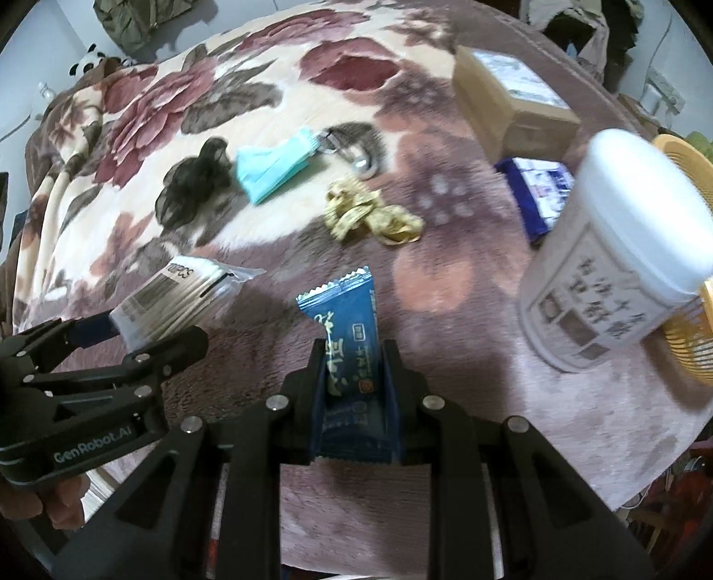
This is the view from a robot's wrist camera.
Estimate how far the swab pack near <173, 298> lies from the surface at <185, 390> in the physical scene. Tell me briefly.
Between the surface at <185, 390> and the swab pack near <173, 298>, the distance is 5.2 inches.

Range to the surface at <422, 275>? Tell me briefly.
The camera sees the surface at <422, 275> at a depth of 8.3 inches.

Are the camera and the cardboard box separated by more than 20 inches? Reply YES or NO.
NO

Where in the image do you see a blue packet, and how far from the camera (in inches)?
<538, 193>, 8.0 inches

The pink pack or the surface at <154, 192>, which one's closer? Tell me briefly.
I can't see the pink pack here.

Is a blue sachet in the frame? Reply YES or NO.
YES

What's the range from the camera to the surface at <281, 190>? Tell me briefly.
The distance between the lens and the surface at <281, 190> is 10.8 inches.

